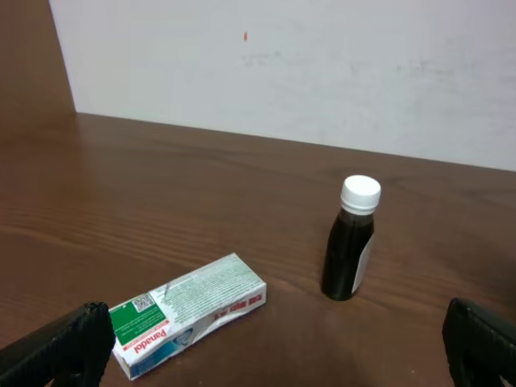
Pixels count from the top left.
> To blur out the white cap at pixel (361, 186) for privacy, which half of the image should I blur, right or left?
right
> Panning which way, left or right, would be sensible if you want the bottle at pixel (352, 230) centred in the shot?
right
